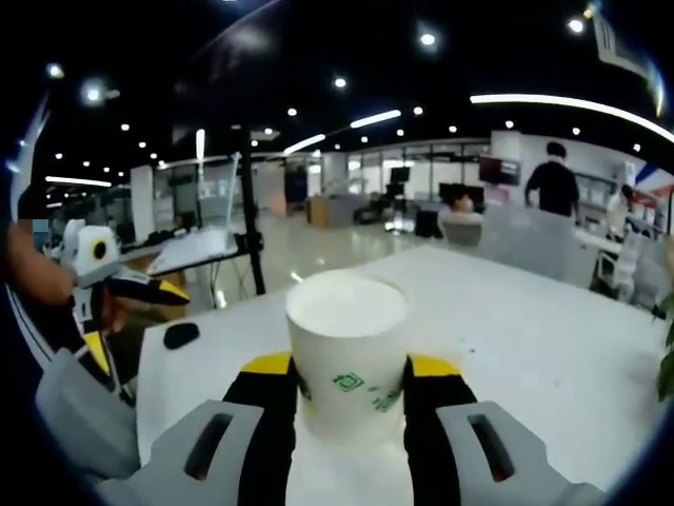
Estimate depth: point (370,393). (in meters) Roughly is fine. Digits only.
0.08

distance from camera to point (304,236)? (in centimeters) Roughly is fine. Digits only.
482

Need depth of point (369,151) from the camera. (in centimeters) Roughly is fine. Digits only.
535

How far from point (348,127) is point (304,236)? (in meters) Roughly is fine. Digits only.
2.80

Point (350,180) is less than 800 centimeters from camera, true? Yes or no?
yes

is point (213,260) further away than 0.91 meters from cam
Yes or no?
no

